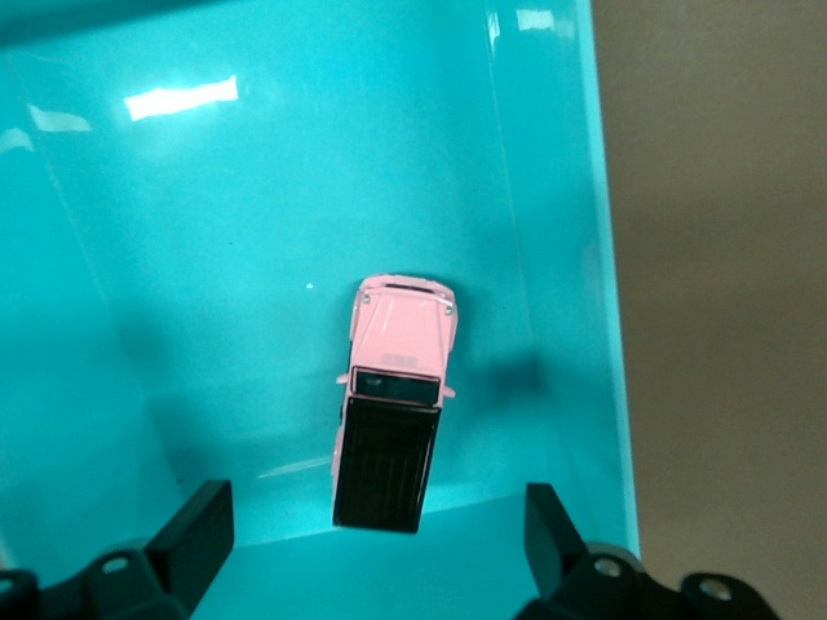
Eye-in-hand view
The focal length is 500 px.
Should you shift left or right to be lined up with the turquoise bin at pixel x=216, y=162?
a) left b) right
a
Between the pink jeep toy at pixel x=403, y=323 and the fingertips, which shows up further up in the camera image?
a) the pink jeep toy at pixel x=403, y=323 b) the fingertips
a
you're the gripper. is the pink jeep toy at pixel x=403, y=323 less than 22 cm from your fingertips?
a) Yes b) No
a
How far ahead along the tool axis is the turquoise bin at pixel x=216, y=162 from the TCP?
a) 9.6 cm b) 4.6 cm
a
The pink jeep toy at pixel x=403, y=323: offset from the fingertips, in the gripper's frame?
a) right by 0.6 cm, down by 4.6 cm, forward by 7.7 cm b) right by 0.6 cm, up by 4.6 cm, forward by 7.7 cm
b
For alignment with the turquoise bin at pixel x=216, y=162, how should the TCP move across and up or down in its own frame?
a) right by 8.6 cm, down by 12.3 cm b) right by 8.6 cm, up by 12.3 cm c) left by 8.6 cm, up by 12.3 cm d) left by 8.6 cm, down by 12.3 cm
c
